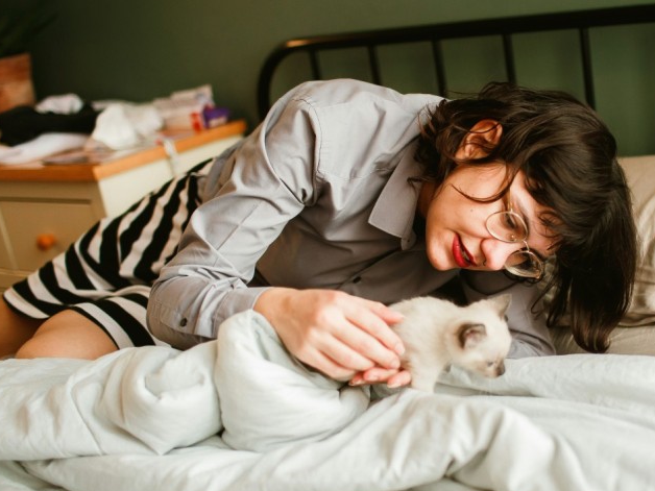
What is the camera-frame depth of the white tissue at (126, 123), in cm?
221.9
